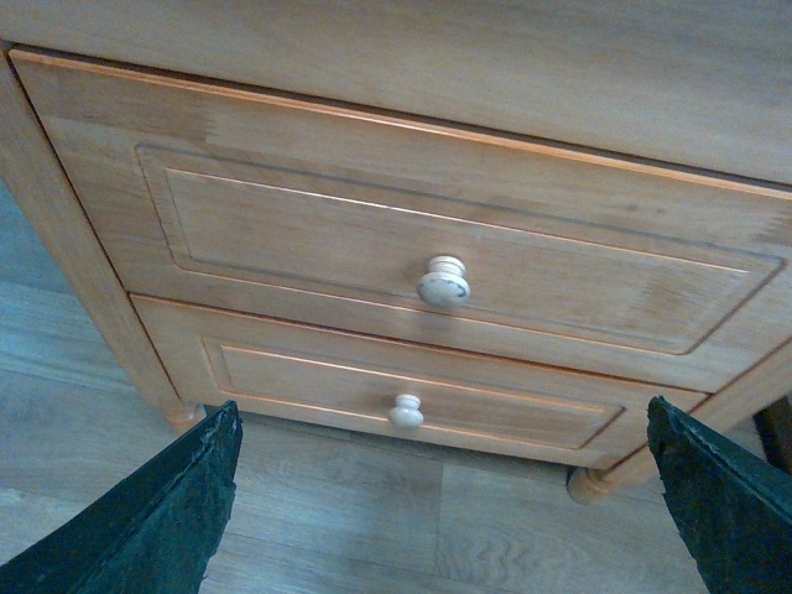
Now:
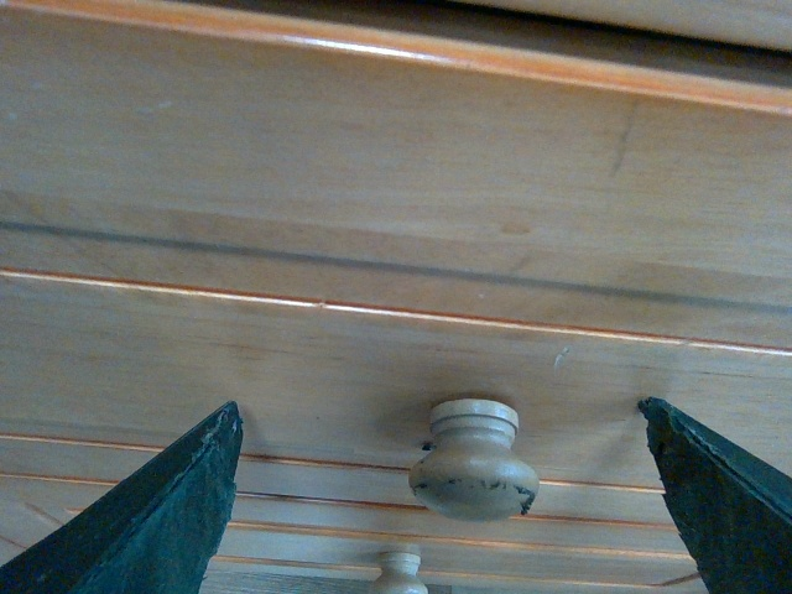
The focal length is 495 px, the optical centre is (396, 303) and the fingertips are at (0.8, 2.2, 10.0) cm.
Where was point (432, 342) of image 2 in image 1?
[428, 226]
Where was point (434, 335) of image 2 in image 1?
[429, 222]
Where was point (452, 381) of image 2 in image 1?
[437, 247]
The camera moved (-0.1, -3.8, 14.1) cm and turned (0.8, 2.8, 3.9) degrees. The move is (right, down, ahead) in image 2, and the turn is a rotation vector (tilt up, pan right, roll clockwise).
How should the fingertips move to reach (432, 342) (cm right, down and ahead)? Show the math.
Same point in image 1: (428, 226)
Lens distortion: small
Corrected for the turn = (428, 226) rotated by (-0.8, -2.8, -3.9) degrees = (399, 232)
Parallax in y = 232 − 342 = -110 px
Pixels from centre = 232 − 303 = -71 px
Depth = (focal length × move down − pixels from centre × move ahead) / parallax = (495 × (-3.8) − (-71) × 14.1) / (-110) = (-1881 − (-1001.1)) / (-110) = -879.9 / (-110) = 8.0 cm
Right of the camera = (x − centre x) × depth / focal length = (432 − 396) × 8.0 / 495 = 0.6 cm
Down from the camera = (y − centre y) × depth / focal length = (342 − 303) × 8.0 / 495 = 0.6 cm
From the fingertips = (right, down, depth) − fingertips = (0.6, 0.6, 8.0) − (0.8, 2.2, 10.0) = (-0.2, -1.6, -2.0) cm
Would the fingertips close on that exact spot? no
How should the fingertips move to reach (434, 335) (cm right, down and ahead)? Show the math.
Same point in image 1: (429, 222)
Lens distortion: small
Corrected for the turn = (429, 222) rotated by (-0.8, -2.8, -3.9) degrees = (399, 228)
Parallax in y = 228 − 335 = -107 px
Pixels from centre = 228 − 303 = -75 px
Depth = (focal length × move down − pixels from centre × move ahead) / parallax = (495 × (-3.8) − (-75) × 14.1) / (-107) = (-1881 − (-1057.5)) / (-107) = -823.5 / (-107) = 7.7 cm
Right of the camera = (x − centre x) × depth / focal length = (434 − 396) × 7.7 / 495 = 0.6 cm
Down from the camera = (y − centre y) × depth / focal length = (335 − 303) × 7.7 / 495 = 0.5 cm
From the fingertips = (right, down, depth) − fingertips = (0.6, 0.5, 7.7) − (0.8, 2.2, 10.0) = (-0.2, -1.7, -2.3) cm
Would the fingertips close on that exact spot? no
